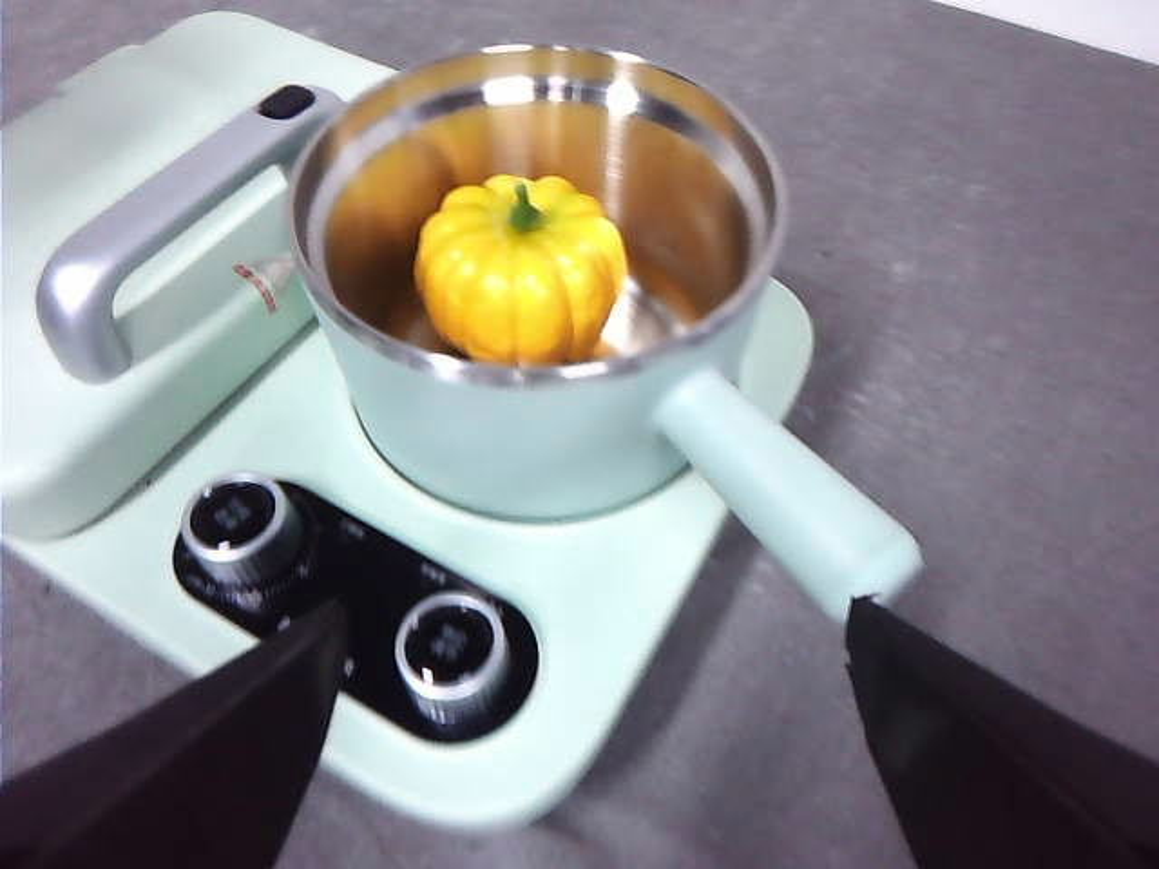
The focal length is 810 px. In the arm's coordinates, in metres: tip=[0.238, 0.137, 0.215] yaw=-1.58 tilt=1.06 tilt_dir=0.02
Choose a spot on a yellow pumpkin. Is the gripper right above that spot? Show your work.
Yellow pumpkin: at (520, 263)
Going straight down, the gripper lands: below the picture
Offset right in the picture ≈ -0.032 m
Offset up in the picture ≈ 0.177 m
Picture right, in the arm's axes = (cos(yaw), sin(yaw)) = (cos(-1.58), sin(-1.58)) = (-0.009, -1.000)
Picture up, in the arm's axes = (-sin(yaw), cos(yaw)) = (1.000, -0.009)
Move = offset right × picture right + offset up × picture up = -0.032 × (-0.009, -1.000) + 0.177 × (1.000, -0.009) = (0.177, 0.030) m
Goal = tip + move = (0.238, 0.137) + (0.177, 0.030) = (0.415, 0.167) m
Distance to move = √(0.177² + 0.030²) = 0.180 m
Lined up (within 0.02 m)? 0.180 ≥ 0.02, so no
